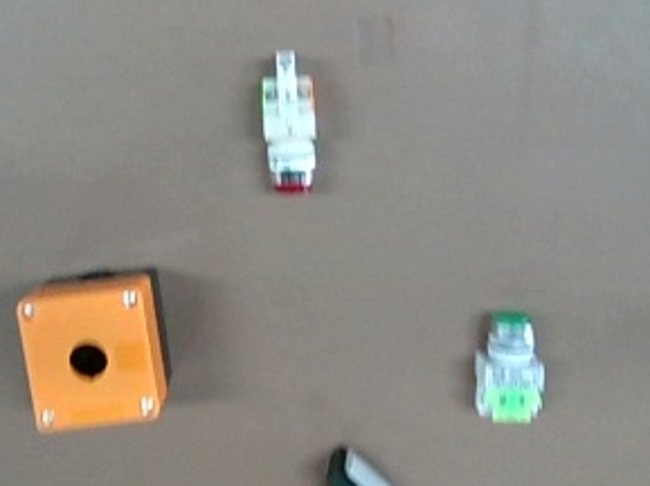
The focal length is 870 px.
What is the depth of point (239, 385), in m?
0.563
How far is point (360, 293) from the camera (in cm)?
55.6
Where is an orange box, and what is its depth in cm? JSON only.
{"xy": [93, 329], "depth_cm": 49.3}
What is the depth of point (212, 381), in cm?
56.2
